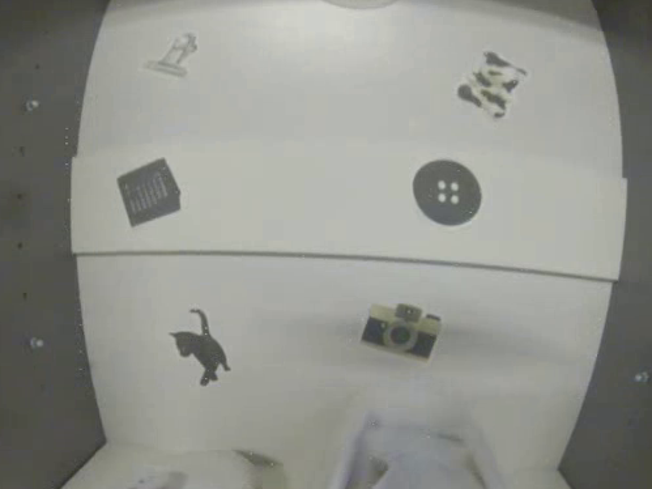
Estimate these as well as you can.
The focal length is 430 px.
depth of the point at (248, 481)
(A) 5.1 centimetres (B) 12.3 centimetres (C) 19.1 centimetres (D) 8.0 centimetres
C
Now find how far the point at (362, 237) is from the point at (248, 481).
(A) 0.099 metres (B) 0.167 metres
B
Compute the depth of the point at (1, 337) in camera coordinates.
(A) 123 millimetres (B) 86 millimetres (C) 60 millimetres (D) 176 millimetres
D
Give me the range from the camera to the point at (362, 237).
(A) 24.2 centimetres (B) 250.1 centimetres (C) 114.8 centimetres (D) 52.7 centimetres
A
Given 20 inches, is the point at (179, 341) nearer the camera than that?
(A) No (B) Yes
B
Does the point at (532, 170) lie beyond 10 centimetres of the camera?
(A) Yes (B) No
A
